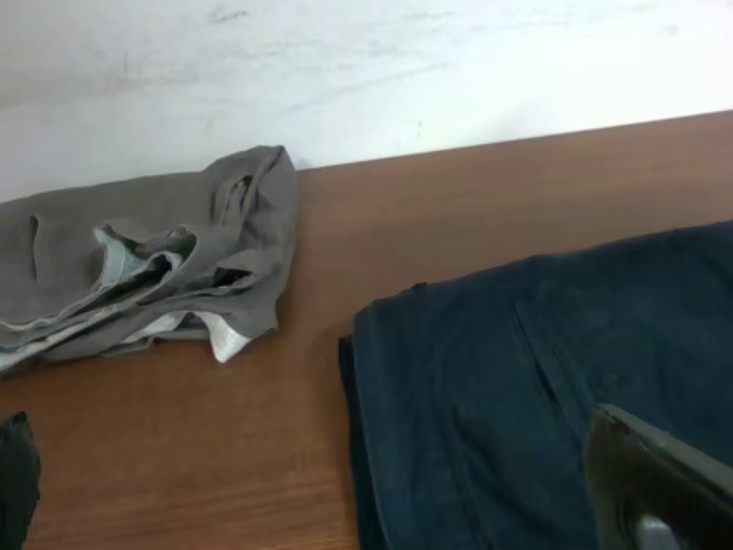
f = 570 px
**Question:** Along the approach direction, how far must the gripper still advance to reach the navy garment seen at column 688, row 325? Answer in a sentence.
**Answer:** The gripper's remaining advance to be level with the navy garment is 19.7 cm.

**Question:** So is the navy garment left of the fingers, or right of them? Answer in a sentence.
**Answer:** With respect to the fingers, the navy garment is located on the right.

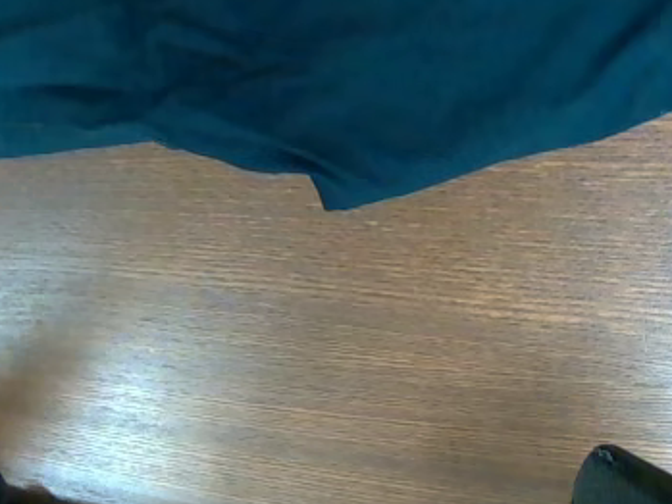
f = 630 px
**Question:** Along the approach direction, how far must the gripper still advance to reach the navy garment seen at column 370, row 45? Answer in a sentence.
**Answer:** The gripper's remaining advance to be level with the navy garment is 17.2 cm.

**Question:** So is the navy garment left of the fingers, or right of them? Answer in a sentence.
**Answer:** With respect to the fingers, the navy garment is located on the right.

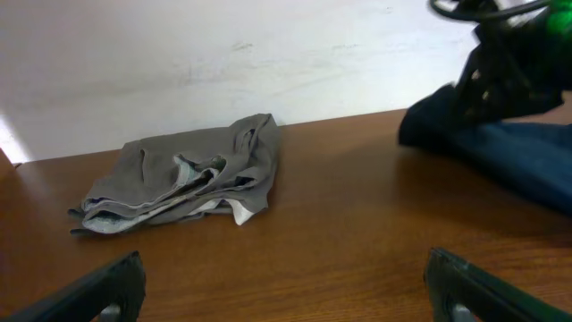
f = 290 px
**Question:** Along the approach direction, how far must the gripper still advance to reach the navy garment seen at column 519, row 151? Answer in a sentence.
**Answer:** The gripper's remaining advance to be level with the navy garment is 24.2 cm.

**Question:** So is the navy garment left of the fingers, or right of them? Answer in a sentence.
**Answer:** With respect to the fingers, the navy garment is located on the right.

